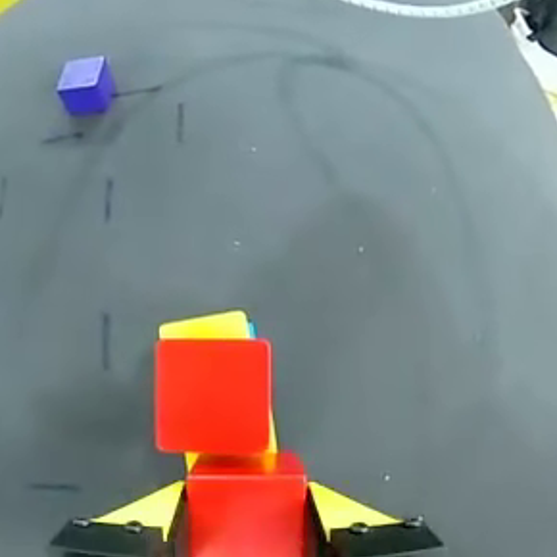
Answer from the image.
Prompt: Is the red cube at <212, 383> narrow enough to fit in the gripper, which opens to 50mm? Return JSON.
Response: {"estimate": true}

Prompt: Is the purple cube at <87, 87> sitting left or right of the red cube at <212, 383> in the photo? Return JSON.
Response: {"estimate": "left"}

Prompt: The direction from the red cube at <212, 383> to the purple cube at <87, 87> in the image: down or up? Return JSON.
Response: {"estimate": "up"}

